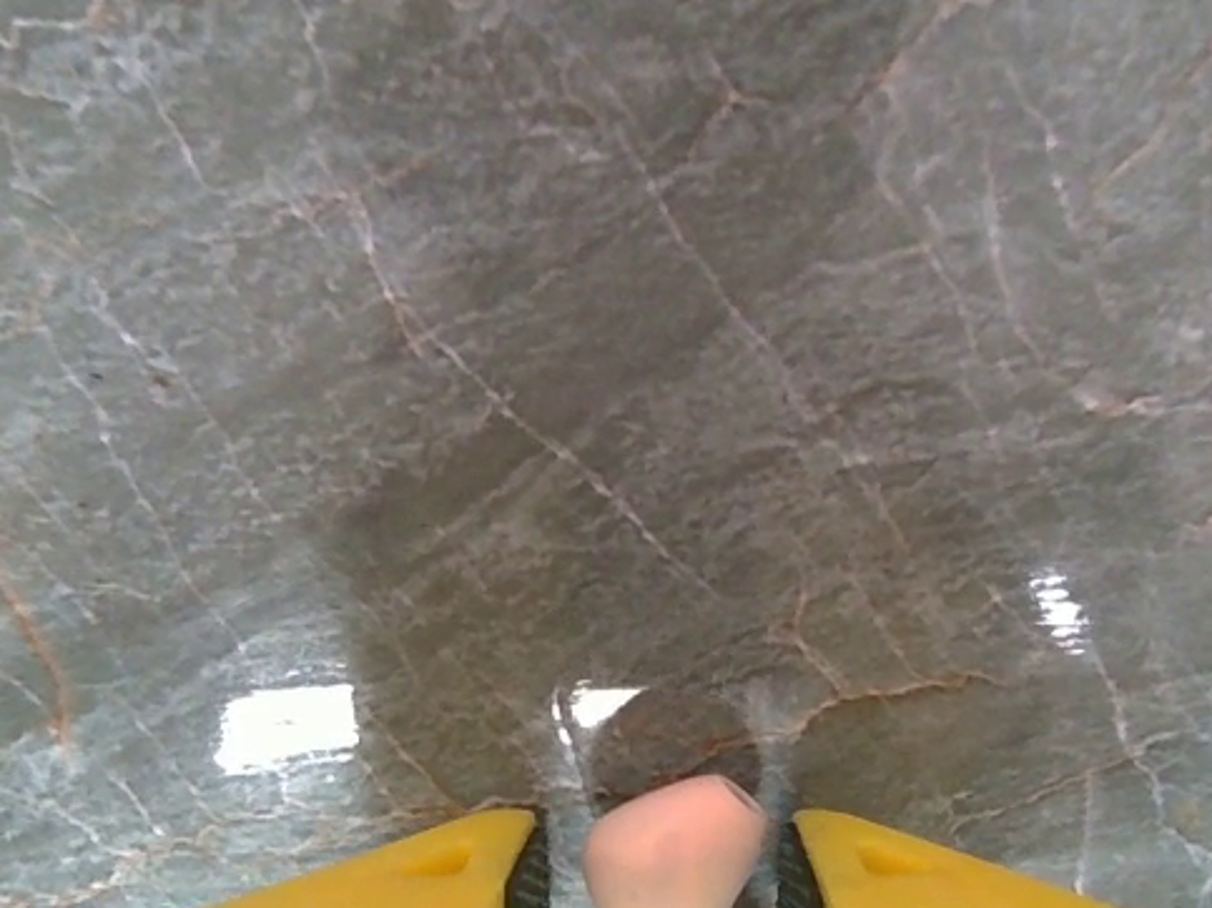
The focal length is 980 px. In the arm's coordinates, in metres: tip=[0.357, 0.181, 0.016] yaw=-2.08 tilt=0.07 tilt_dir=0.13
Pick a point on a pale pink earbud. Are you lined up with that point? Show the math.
Pale pink earbud: at (671, 856)
Going straight down, the gripper lands at: (666, 854)
Gap right in the image ≈ 0.001 m
Gap up in the image ≈ 0.005 m
Image right, in the arm's axes = (cos(yaw), sin(yaw)) = (cos(-2.08), sin(-2.08)) = (-0.487, -0.873)
Image up, in the arm's axes = (-sin(yaw), cos(yaw)) = (0.873, -0.487)
Move = gap right * image right + gap up * image up = 0.001 * (-0.487, -0.873) + 0.005 * (0.873, -0.487) = (0.004, -0.003) m
Goal = tip + move = (0.357, 0.181) + (0.004, -0.003) = (0.361, 0.178) m
Distance to move = sqrt(0.004^2 + (-0.003)^2) = 0.005 m
Lined up (within 0.02 m)? 0.005 < 0.02, so yes
